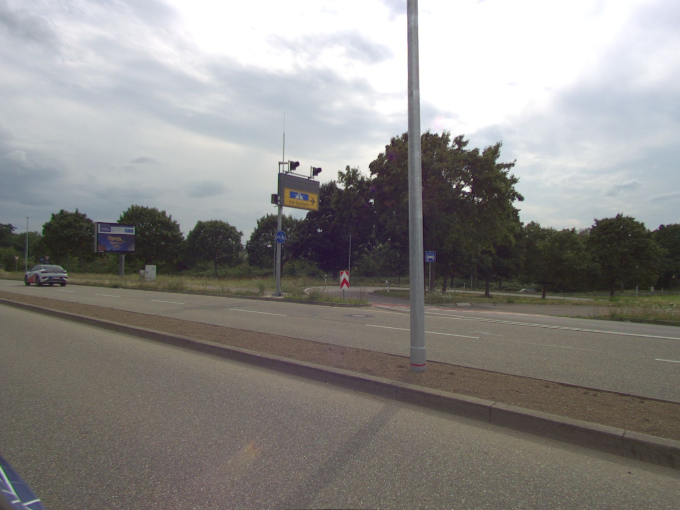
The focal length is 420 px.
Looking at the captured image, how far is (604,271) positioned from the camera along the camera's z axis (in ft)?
206

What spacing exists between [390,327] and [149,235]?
67.8 metres

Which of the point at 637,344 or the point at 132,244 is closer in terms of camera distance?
the point at 637,344

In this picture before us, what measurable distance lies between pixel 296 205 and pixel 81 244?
65443 millimetres

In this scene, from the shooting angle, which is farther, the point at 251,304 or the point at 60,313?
the point at 251,304

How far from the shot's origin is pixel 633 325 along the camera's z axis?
13.3 m

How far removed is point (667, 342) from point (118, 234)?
43390mm

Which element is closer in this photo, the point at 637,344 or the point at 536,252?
the point at 637,344

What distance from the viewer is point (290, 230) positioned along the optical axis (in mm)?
79629

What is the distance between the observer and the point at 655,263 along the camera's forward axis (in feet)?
200

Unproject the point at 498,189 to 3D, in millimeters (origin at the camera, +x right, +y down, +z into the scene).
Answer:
(10659, -4283, 28627)

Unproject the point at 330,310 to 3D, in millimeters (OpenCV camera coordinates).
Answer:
(-354, 2058, 16106)

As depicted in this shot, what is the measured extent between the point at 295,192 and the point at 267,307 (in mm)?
6088

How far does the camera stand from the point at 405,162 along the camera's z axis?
16.7 ft

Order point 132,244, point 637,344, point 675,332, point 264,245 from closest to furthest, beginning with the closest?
1. point 637,344
2. point 675,332
3. point 132,244
4. point 264,245

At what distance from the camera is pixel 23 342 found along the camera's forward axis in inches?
335

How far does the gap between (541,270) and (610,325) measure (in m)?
51.1

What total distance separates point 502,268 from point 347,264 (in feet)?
69.7

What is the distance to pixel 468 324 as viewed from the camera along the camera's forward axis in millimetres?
12232

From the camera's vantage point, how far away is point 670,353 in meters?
7.81

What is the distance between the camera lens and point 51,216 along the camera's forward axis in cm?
7172

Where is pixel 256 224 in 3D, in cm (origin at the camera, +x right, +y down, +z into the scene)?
(-1544, -556, 7782)

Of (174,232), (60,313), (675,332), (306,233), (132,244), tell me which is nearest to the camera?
(675,332)
